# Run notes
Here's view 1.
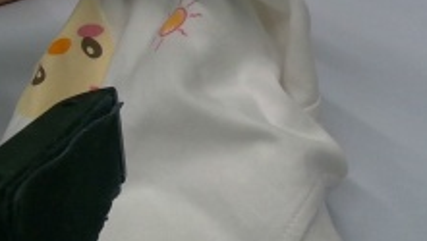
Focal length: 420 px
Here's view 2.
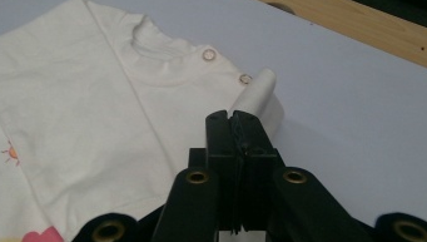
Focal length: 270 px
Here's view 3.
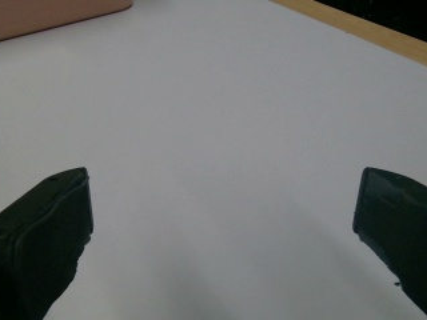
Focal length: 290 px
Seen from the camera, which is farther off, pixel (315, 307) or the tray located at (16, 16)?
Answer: tray located at (16, 16)
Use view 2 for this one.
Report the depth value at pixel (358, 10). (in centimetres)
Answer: 33.8
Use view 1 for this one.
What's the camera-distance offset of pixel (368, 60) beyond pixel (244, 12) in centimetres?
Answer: 8.4
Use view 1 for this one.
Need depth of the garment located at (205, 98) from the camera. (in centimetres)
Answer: 16.9
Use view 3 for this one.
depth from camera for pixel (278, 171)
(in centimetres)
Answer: 20.9
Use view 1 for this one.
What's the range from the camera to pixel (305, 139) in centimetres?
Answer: 15.5
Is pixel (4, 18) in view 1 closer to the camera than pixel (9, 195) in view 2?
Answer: no
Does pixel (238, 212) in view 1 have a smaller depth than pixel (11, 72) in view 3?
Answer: yes
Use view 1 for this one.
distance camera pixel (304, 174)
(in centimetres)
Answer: 15.2
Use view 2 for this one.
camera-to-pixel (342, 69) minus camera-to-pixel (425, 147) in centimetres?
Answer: 4.2
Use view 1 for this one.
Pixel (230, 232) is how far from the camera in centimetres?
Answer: 15.6
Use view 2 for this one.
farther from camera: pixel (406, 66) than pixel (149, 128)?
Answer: yes
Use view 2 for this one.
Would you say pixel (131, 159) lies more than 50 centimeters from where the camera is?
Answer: no
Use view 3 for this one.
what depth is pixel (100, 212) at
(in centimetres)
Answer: 18.3
